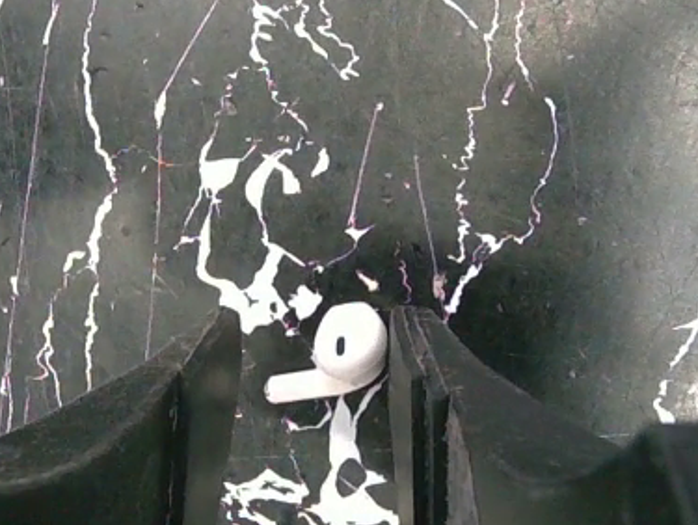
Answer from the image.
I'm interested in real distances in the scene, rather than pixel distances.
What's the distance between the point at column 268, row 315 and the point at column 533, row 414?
86mm
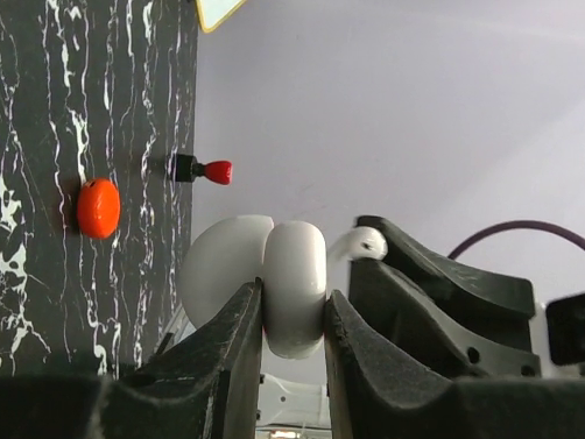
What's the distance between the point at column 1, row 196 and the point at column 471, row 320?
274mm
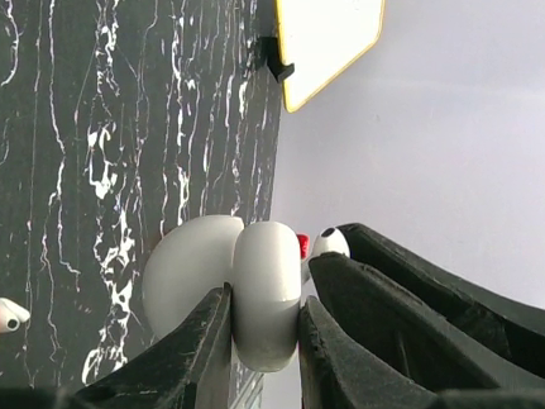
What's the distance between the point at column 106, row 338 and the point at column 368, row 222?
575mm
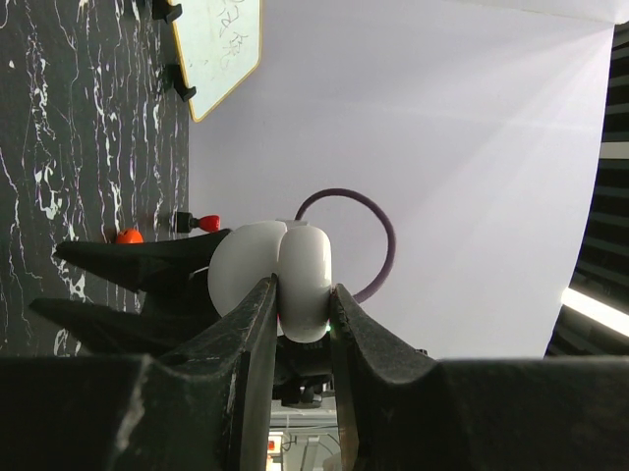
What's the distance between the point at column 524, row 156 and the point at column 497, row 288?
327mm
